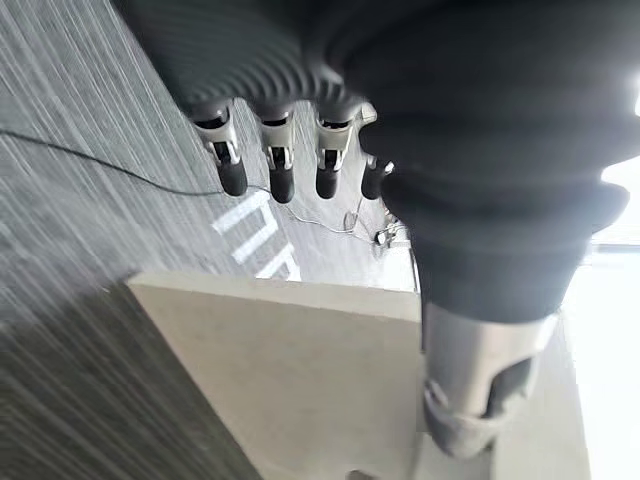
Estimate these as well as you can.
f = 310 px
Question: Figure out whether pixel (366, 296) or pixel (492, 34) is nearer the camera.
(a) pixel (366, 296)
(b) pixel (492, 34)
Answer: (b) pixel (492, 34)

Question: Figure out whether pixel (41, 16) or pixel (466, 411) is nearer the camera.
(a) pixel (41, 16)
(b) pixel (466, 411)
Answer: (b) pixel (466, 411)

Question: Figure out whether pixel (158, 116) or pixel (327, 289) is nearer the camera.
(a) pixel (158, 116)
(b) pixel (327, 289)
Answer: (b) pixel (327, 289)

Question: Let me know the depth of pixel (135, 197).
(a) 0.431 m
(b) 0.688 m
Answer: (b) 0.688 m

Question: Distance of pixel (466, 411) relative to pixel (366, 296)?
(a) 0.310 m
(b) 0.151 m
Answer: (a) 0.310 m

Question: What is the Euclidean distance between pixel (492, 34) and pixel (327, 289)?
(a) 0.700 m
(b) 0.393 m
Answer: (b) 0.393 m

